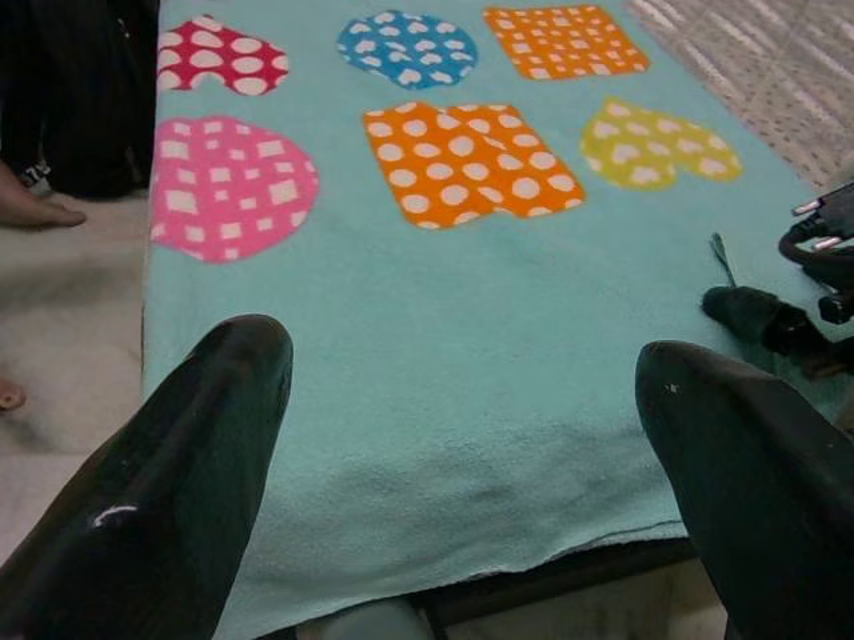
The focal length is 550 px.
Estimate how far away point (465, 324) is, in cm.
30.8
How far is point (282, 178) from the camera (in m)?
0.372
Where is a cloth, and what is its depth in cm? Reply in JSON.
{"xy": [470, 306], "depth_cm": 31.7}
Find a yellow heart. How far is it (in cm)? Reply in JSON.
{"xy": [635, 146], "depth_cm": 43.6}
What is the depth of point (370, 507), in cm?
25.3
